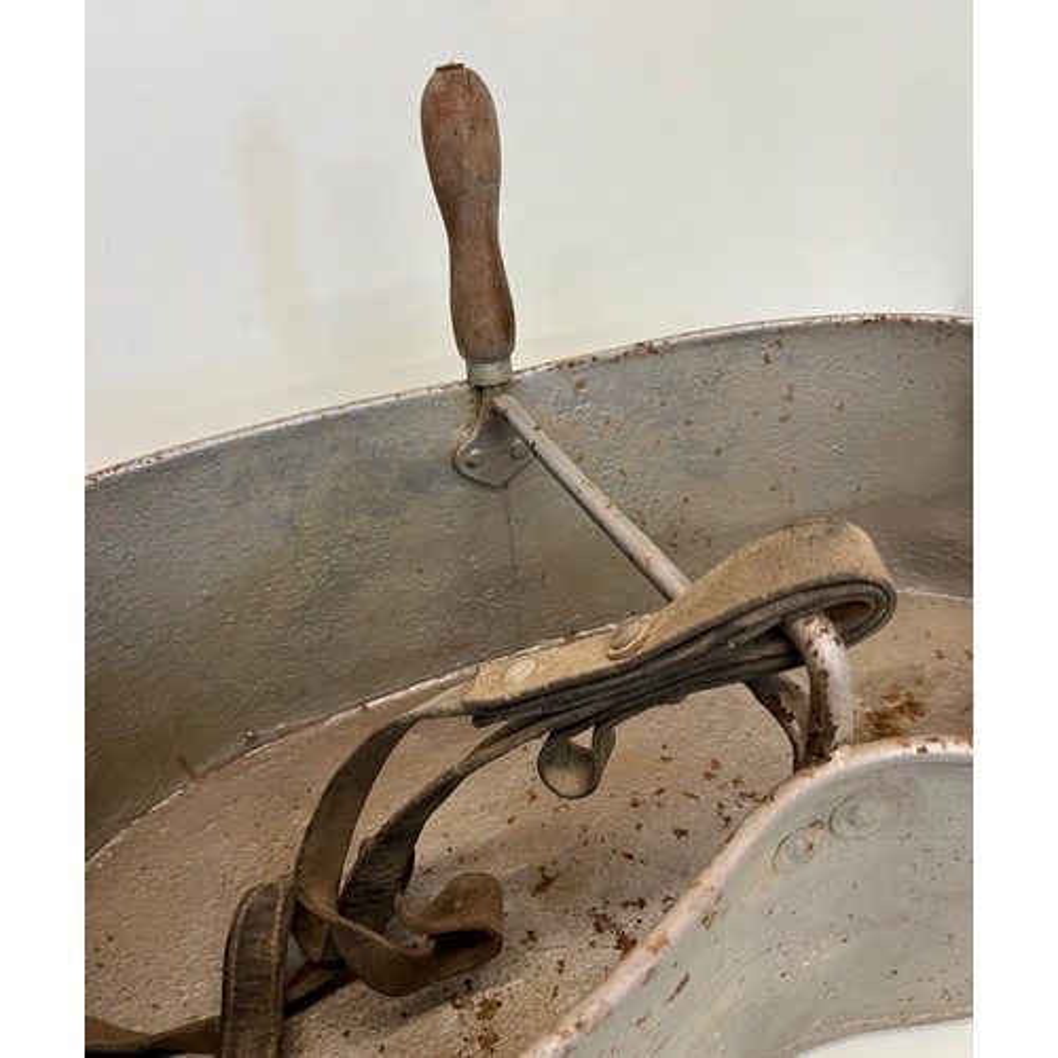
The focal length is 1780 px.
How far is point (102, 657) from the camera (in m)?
0.706
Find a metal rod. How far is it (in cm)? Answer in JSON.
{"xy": [673, 578], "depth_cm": 63.0}
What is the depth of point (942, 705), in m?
0.772
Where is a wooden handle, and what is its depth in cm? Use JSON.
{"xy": [468, 216], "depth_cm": 73.1}
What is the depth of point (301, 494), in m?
0.742
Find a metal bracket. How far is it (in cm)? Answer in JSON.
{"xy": [491, 449], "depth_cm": 76.5}
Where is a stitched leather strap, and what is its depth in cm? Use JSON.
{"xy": [517, 712], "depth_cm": 54.7}
